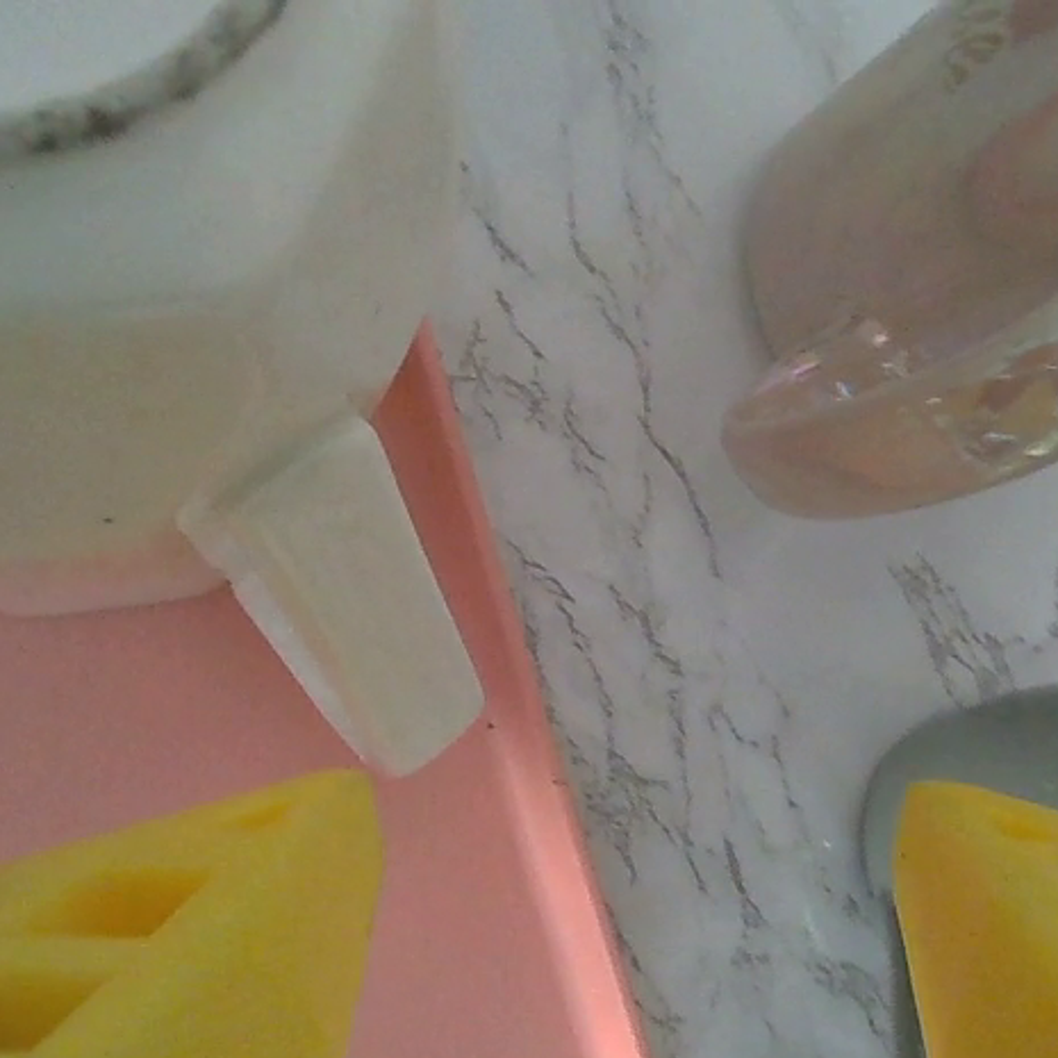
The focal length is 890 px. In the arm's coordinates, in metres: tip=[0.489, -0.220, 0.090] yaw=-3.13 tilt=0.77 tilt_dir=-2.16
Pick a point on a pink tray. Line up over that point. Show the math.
Pink tray: pixel (42, 729)
Going straight down, the gripper lands at: (448, 741)
Gap right in the image: about -0.062 m
Gap up in the image: about 0.005 m
Image right, in the arm's axes = (cos(yaw), sin(yaw)) = (cos(-3.13), sin(-3.13)) = (-1.000, -0.012)
Image up, in the arm's axes = (-sin(yaw), cos(yaw)) = (0.012, -1.000)
Move = gap right * image right + gap up * image up = -0.062 * (-1.000, -0.012) + 0.005 * (0.012, -1.000) = (0.062, -0.004) m
Goal = tip + move = (0.489, -0.220) + (0.062, -0.004) = (0.551, -0.224) m
Distance to move = sqrt(0.062^2 + (-0.004)^2) = 0.062 m
Lined up before the move (within 0.02 m)? 0.062 >= 0.02, so no
